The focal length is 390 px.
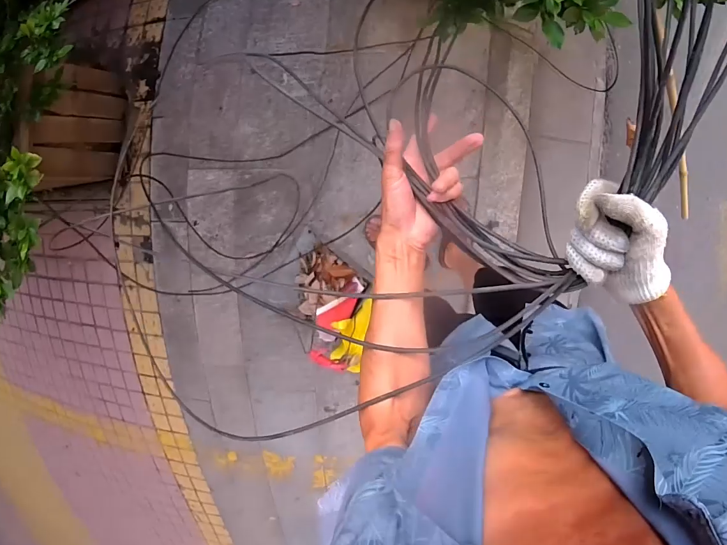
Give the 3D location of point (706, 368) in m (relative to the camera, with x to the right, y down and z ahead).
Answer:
(0.370, 0.115, 0.301)

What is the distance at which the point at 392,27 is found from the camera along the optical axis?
4.071 feet

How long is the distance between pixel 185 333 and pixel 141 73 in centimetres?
110.8

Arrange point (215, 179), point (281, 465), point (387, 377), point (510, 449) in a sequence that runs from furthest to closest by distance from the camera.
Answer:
point (281, 465)
point (215, 179)
point (387, 377)
point (510, 449)

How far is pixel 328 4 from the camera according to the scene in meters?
1.195

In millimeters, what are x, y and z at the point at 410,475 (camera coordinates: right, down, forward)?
(32, 170, 296)

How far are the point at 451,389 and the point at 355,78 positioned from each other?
44.38 inches

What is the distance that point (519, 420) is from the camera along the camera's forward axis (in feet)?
1.129

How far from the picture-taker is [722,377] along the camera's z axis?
0.295 m

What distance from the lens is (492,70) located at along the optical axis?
1.262 metres

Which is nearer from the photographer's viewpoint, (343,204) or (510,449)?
(510,449)

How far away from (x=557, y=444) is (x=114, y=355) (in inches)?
79.32

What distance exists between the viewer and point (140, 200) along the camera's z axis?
4.669ft

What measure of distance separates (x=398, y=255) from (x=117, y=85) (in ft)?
4.973

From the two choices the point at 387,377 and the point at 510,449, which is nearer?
the point at 510,449

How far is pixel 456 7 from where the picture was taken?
57.8cm

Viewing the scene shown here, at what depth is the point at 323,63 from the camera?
122.5 centimetres

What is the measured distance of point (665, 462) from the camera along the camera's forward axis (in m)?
0.180

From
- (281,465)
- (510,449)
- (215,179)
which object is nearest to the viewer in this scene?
(510,449)

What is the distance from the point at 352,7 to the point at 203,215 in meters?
0.947

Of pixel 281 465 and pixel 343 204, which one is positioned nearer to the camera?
pixel 343 204

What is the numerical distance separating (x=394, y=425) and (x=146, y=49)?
5.482 feet

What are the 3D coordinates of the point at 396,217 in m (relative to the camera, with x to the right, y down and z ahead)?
(0.038, -0.066, 0.466)
